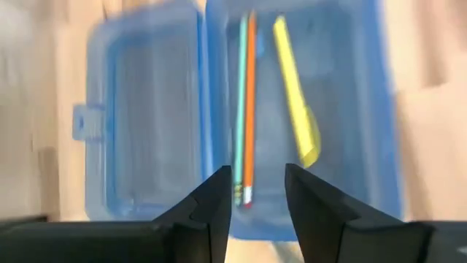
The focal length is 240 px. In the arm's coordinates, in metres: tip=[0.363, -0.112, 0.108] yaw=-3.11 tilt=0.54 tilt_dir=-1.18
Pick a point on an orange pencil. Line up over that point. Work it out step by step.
Orange pencil: at (249, 168)
Spot straight below the gripper: (272, 172)
Error right in the picture ≈ -0.022 m
Error up in the picture ≈ 0.004 m
Picture right, in the arm's axes = (cos(yaw), sin(yaw)) = (cos(-3.11), sin(-3.11)) = (-1.000, -0.032)
Picture up, in the arm's axes = (-sin(yaw), cos(yaw)) = (0.032, -1.000)
Move = error right × picture right + error up × picture up = -0.022 × (-1.000, -0.032) + 0.004 × (0.032, -1.000) = (0.022, -0.003) m
New position = tip + move = (0.363, -0.112) + (0.022, -0.003) = (0.385, -0.115) m
Distance to move = √(0.022² + (-0.003)²) = 0.022 m
Lined up before moving (within 0.02 m)? 0.022 ≥ 0.02, so no
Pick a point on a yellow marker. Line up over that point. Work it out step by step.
Yellow marker: at (307, 138)
Spot straight below the gripper: (272, 172)
Error right in the picture ≈ 0.031 m
Error up in the picture ≈ 0.029 m
Picture right, in the arm's axes = (cos(yaw), sin(yaw)) = (cos(-3.11), sin(-3.11)) = (-1.000, -0.032)
Picture up, in the arm's axes = (-sin(yaw), cos(yaw)) = (0.032, -1.000)
Move = error right × picture right + error up × picture up = 0.031 × (-1.000, -0.032) + 0.029 × (0.032, -1.000) = (-0.030, -0.030) m
New position = tip + move = (0.363, -0.112) + (-0.030, -0.030) = (0.333, -0.142) m
Distance to move = √((-0.030)² + (-0.030)²) = 0.042 m
Lined up before moving (within 0.02 m)? 0.042 ≥ 0.02, so no
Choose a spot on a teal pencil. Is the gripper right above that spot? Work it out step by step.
Teal pencil: at (244, 24)
Spot straight below the gripper: (272, 172)
Error right in the picture ≈ -0.023 m
Error up in the picture ≈ 0.146 m
Picture right, in the arm's axes = (cos(yaw), sin(yaw)) = (cos(-3.11), sin(-3.11)) = (-1.000, -0.032)
Picture up, in the arm's axes = (-sin(yaw), cos(yaw)) = (0.032, -1.000)
Move = error right × picture right + error up × picture up = -0.023 × (-1.000, -0.032) + 0.146 × (0.032, -1.000) = (0.028, -0.145) m
New position = tip + move = (0.363, -0.112) + (0.028, -0.145) = (0.391, -0.257) m
Distance to move = √(0.028² + (-0.145)²) = 0.148 m
Lined up (within 0.02 m)? 0.148 ≥ 0.02, so no
